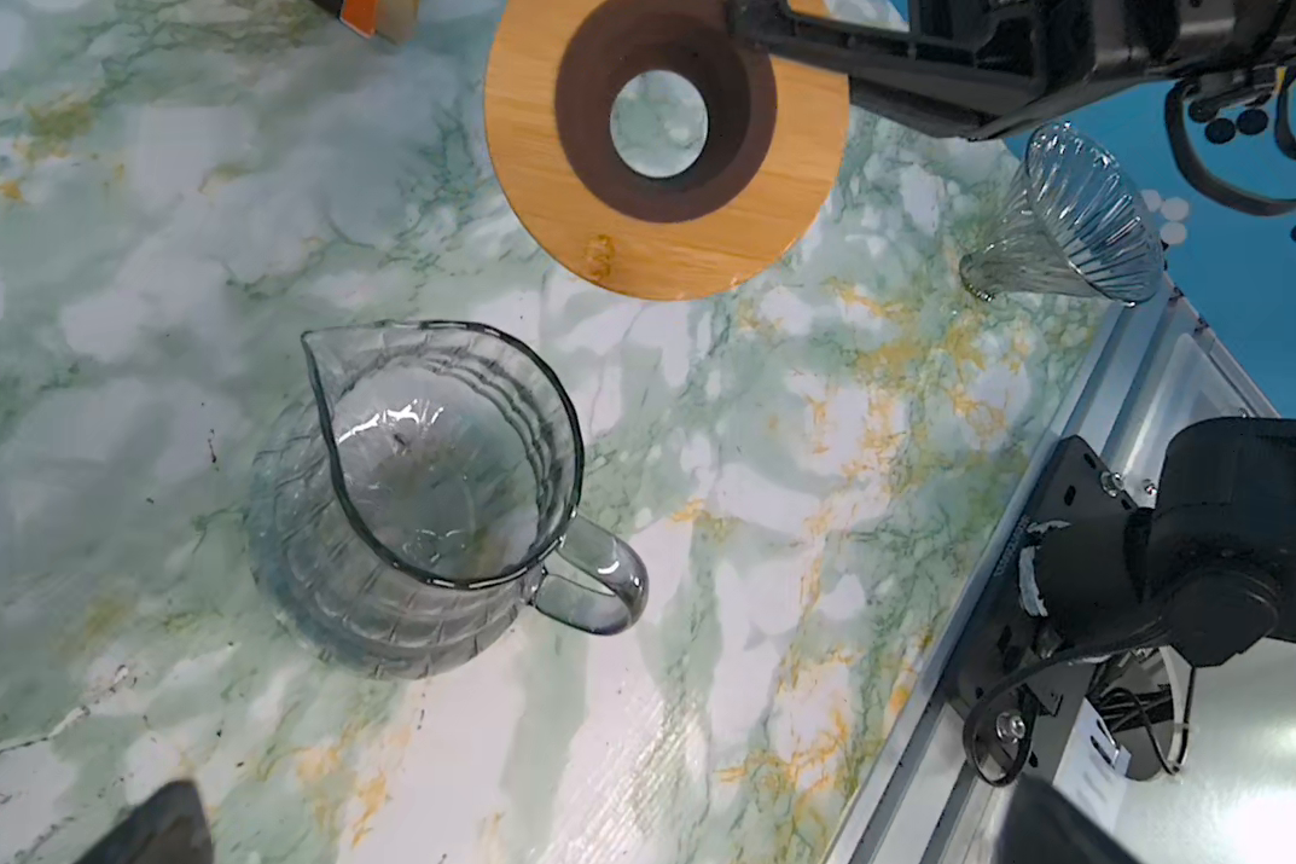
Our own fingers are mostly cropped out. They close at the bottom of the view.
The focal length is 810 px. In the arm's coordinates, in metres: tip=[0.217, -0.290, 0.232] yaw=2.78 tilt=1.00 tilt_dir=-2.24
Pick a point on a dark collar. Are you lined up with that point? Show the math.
Dark collar: at (592, 125)
Going straight down, the gripper lands at: (312, 803)
Offset right in the image ≈ 0.032 m
Offset up in the image ≈ 0.162 m
Image right, in the arm's axes = (cos(yaw), sin(yaw)) = (cos(2.78), sin(2.78)) = (-0.935, 0.354)
Image up, in the arm's axes = (-sin(yaw), cos(yaw)) = (-0.354, -0.935)
Move = offset right × image right + offset up × image up = 0.032 × (-0.935, 0.354) + 0.162 × (-0.354, -0.935) = (-0.087, -0.140) m
Goal = tip + move = (0.217, -0.290) + (-0.087, -0.140) = (0.130, -0.430) m
Distance to move = √((-0.087)² + (-0.140)²) = 0.165 m
Lined up (within 0.02 m)? 0.165 ≥ 0.02, so no
